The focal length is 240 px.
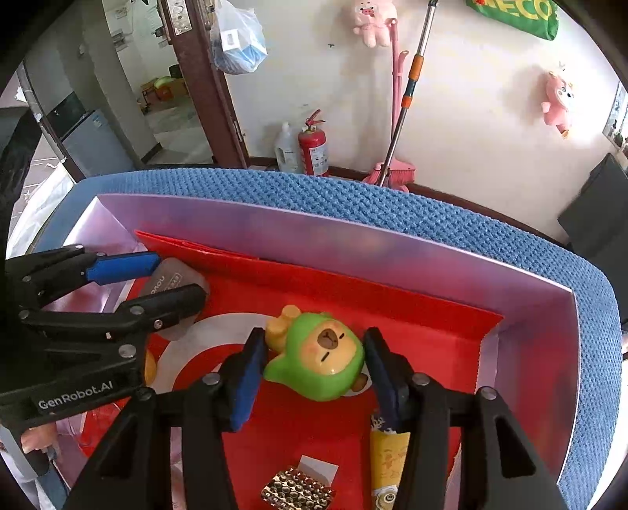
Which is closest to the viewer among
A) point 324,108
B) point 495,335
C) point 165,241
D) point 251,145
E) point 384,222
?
point 495,335

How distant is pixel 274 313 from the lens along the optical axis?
136mm

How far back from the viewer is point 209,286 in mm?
147

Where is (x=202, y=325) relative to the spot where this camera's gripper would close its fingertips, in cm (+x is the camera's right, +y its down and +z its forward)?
(-7.1, -0.3, 0.7)

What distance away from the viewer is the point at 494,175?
79.2 cm

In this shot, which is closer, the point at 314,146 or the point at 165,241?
the point at 165,241

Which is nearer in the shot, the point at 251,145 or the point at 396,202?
the point at 396,202

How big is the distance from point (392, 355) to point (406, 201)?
128 mm

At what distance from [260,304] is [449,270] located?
0.337 ft

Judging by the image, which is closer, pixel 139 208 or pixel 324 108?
pixel 139 208

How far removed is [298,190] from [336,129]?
0.964 m

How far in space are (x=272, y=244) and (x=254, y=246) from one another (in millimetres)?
12

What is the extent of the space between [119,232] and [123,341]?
147mm

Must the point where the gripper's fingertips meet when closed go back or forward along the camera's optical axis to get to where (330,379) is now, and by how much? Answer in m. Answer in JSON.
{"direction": "back", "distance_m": 0.043}

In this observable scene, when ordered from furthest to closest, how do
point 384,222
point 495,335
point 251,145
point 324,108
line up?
point 251,145
point 324,108
point 384,222
point 495,335

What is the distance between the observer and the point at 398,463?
0.083 meters

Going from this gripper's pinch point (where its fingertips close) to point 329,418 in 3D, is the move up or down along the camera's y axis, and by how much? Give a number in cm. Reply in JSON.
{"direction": "down", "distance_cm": 3.9}

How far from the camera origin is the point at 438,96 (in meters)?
0.620

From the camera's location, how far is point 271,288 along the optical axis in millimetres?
139

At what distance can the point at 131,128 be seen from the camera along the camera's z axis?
1.290 meters

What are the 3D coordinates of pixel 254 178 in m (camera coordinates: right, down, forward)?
(-0.054, -0.084, 0.200)

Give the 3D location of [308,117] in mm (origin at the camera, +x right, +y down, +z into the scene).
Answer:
(-28, -706, 934)

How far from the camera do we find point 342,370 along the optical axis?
0.292 feet

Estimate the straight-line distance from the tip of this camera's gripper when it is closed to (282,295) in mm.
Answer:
31

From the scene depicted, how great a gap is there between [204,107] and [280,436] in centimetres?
51.8

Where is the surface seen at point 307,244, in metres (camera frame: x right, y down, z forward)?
(-0.003, -0.012, 0.101)

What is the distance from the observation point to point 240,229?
10.7cm
